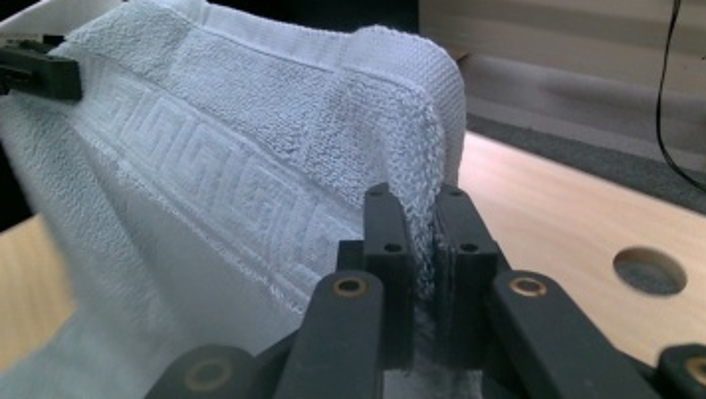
The image puts point x=570, y=6 at a depth of 122.2 centimetres.
The estimated distance from point x=478, y=163 to point x=570, y=6 is 105.7 centimetres.
The real-world distance between point x=209, y=227 and point x=304, y=60 is approximately 8.4 centimetres.
Of point x=304, y=60 and point x=375, y=139, the one nearer the lens is point x=375, y=139.
